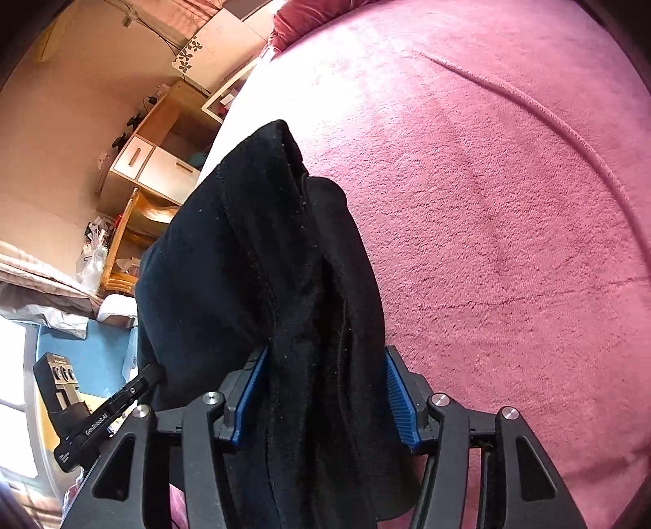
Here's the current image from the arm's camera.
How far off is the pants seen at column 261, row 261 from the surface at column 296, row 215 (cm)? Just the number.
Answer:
2.7
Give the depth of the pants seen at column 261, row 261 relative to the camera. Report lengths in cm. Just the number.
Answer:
11.4
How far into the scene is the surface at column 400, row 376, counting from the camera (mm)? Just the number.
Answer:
91
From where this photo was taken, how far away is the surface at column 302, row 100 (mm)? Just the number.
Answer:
267
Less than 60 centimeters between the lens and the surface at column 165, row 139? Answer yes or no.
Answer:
No
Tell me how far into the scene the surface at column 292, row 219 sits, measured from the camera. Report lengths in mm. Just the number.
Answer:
107
